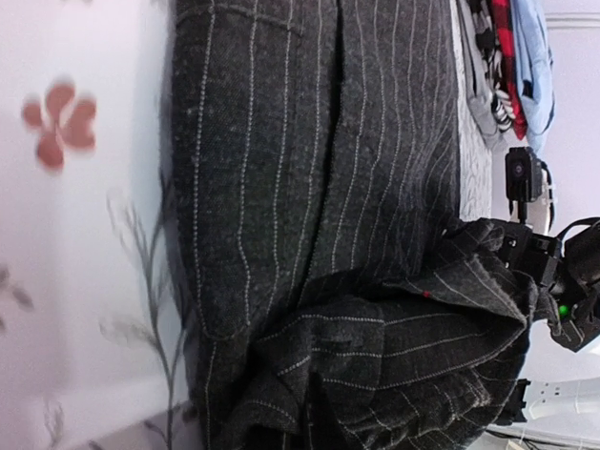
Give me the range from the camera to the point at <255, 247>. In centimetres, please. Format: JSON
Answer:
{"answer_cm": 8.7}
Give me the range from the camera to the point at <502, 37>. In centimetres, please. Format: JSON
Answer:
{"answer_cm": 30.8}
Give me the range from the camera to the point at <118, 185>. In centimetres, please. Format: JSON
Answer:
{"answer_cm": 6.0}
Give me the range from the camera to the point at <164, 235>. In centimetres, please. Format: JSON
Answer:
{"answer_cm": 7.0}
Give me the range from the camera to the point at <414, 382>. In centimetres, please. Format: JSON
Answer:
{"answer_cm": 10.2}
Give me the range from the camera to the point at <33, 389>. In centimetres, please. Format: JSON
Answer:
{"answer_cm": 4.5}
